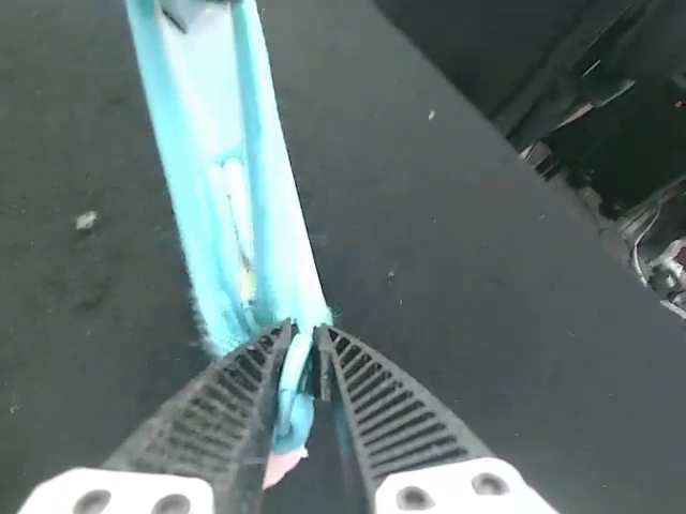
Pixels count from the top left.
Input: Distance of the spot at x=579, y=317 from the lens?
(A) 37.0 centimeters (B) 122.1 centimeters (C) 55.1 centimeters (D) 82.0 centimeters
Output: A
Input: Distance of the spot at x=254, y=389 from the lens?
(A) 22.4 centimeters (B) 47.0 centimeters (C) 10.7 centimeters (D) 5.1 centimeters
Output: C
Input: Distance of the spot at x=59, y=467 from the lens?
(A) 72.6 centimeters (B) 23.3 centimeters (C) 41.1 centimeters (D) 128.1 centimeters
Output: B
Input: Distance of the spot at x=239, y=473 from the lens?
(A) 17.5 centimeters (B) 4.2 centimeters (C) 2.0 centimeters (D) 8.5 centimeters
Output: D
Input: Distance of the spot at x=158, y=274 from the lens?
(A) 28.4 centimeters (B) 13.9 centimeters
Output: A
